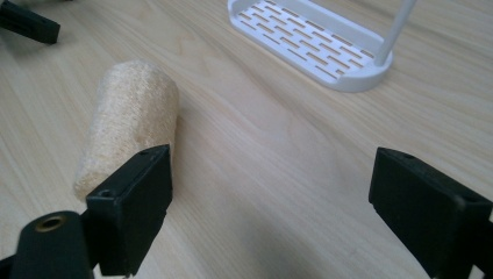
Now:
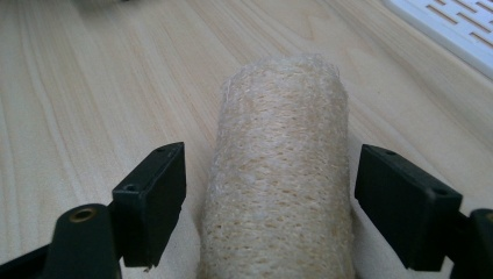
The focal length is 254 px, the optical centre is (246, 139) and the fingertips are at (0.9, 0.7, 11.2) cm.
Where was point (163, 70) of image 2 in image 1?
[77, 87]
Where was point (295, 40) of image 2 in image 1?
[170, 56]
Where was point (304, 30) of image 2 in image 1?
[176, 49]
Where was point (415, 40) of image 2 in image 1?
[247, 46]
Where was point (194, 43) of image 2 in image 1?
[100, 67]
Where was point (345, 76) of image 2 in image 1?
[200, 73]
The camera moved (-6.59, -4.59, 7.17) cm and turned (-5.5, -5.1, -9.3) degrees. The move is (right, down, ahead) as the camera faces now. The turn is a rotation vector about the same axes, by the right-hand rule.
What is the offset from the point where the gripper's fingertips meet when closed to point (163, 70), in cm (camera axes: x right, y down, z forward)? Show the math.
Same point in image 1: (77, 87)
Lens distortion: small
Without the rotation = (77, 87) rotated by (5.5, 5.1, 9.3) degrees = (116, 40)
Parallax in x = 116 - 163 = -47 px
Pixels from centre = 116 - 246 = -130 px
Depth = (focal length * move right - pixels from centre * move ahead) / parallax = (254 * (-6.59) - (-130) * 7.17) / (-47) = (-1673.86 - (-932.1)) / (-47) = -741.76 / (-47) = 15.8 cm
Right of the camera = (x - centre x) * depth / focal length = (163 - 246) * 15.8 / 254 = -5.2 cm
Down from the camera = (y - centre y) * depth / focal length = (70 - 139) * 15.8 / 254 = -4.3 cm
From the fingertips = (right, down, depth) - fingertips = (-5.2, -4.3, 15.8) - (0.9, 0.7, 11.2) = (-6.1, -5.0, 4.6) cm
Between the fingers? no
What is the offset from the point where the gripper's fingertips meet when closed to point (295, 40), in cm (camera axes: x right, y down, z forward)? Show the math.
Same point in image 1: (170, 56)
Lens distortion: small
Without the rotation = (170, 56) rotated by (5.5, 5.1, 9.3) degrees = (208, 20)
Parallax in x = 208 - 295 = -87 px
Pixels from centre = 208 - 246 = -38 px
Depth = (focal length * move right - pixels from centre * move ahead) / parallax = (254 * (-6.59) - (-38) * 7.17) / (-87) = (-1673.86 - (-272.46)) / (-87) = -1401.4 / (-87) = 16.1 cm
Right of the camera = (x - centre x) * depth / focal length = (295 - 246) * 16.1 / 254 = 3.1 cm
Down from the camera = (y - centre y) * depth / focal length = (40 - 139) * 16.1 / 254 = -6.3 cm
From the fingertips = (right, down, depth) - fingertips = (3.1, -6.3, 16.1) - (0.9, 0.7, 11.2) = (2.2, -7.0, 4.9) cm
Between the fingers? no
